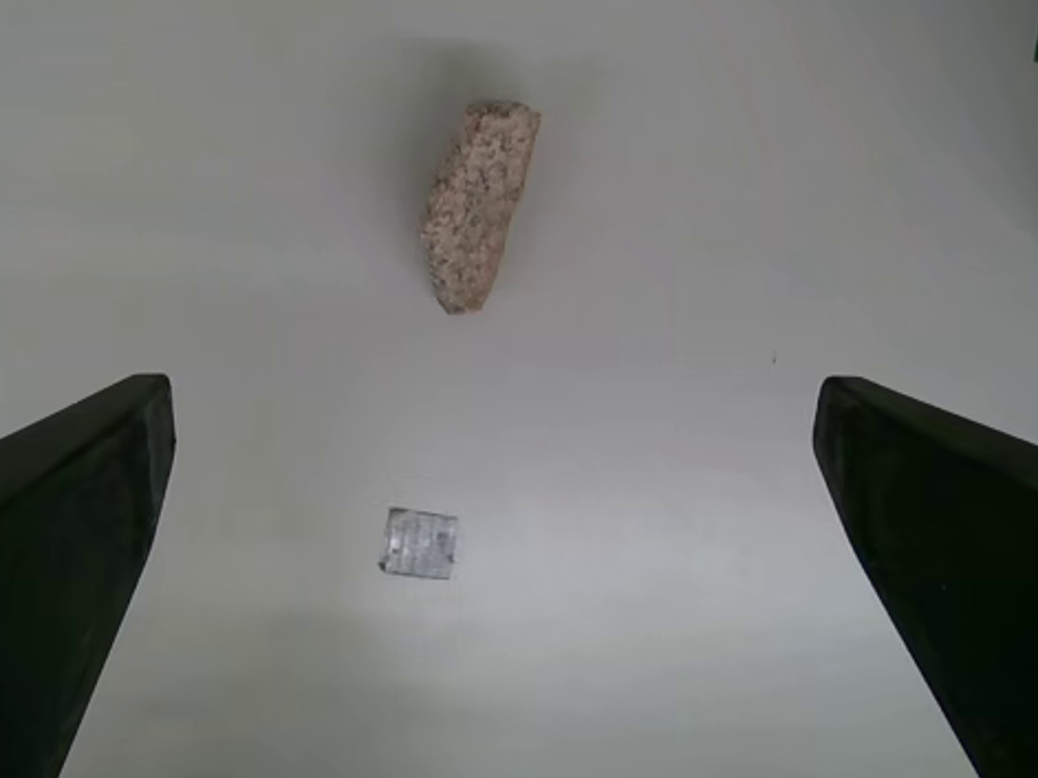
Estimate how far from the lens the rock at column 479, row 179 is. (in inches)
Around 9.8 in.
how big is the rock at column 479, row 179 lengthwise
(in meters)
My estimate is 0.067 m.
